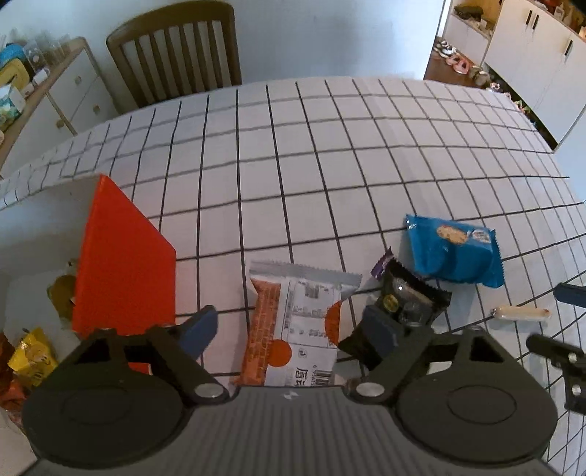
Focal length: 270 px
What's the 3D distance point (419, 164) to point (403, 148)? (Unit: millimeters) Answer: about 25 mm
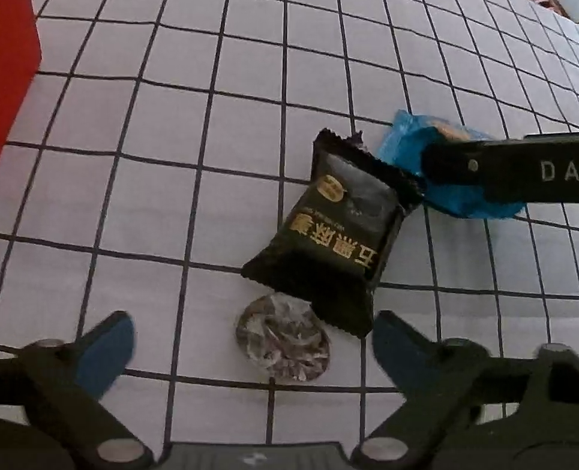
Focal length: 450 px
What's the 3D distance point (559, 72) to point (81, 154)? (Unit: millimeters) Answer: about 380 mm
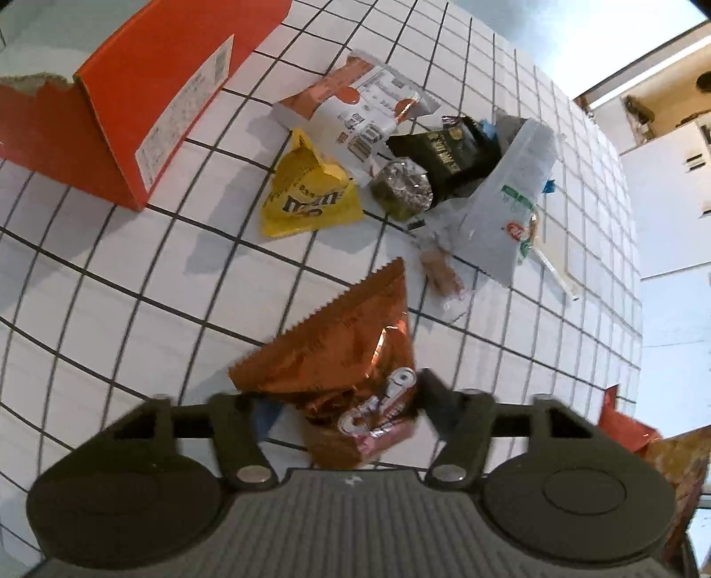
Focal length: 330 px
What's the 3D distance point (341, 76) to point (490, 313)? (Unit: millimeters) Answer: about 189 mm
